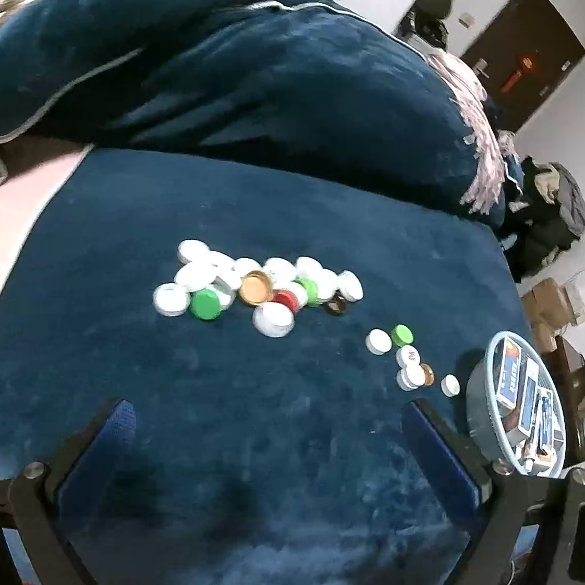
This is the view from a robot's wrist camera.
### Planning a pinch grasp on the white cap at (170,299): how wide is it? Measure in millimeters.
37 mm

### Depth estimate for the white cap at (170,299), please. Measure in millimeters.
307 mm

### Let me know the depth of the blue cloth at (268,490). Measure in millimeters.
248 mm

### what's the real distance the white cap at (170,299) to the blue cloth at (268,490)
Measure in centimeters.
20.2 cm

